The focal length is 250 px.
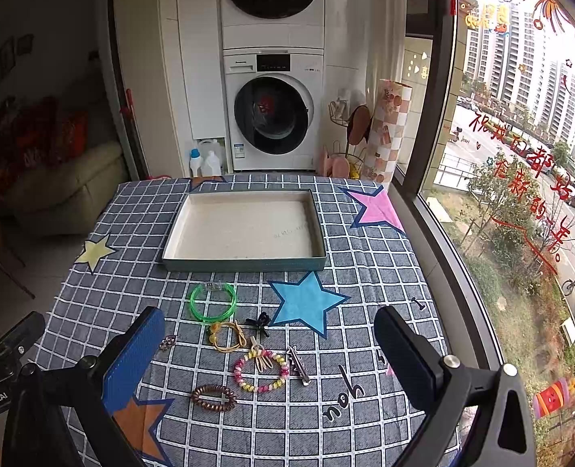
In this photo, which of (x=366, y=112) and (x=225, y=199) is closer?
(x=225, y=199)

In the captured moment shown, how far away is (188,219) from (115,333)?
0.296 m

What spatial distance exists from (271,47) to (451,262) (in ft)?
4.814

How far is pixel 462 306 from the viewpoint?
0.823 metres

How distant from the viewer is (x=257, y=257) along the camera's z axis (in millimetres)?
455

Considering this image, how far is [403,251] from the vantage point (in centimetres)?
48.2

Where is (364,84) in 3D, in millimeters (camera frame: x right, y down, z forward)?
(534, -990, 1390)

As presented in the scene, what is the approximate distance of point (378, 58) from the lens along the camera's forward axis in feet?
3.619

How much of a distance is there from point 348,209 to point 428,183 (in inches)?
39.02

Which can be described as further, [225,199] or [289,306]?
[225,199]

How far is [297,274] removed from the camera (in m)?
0.434

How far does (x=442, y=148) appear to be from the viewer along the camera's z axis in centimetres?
109.0

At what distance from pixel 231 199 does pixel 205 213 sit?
7.0 centimetres

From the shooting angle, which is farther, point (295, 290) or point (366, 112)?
point (366, 112)

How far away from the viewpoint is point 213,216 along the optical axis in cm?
53.6

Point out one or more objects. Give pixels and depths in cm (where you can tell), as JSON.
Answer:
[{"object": "brown coil tie", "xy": [212, 398]}, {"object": "window", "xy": [517, 164]}, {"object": "black bow clip", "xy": [260, 321], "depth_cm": 34.9}, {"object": "small silver charm", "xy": [167, 342]}, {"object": "shallow grey-green tray", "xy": [243, 264], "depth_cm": 41.6}, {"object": "silver hair clip", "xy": [298, 364], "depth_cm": 31.0}]

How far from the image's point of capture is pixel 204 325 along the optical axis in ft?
1.158

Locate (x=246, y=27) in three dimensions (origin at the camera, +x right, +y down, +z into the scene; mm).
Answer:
(-205, -1177, 1037)
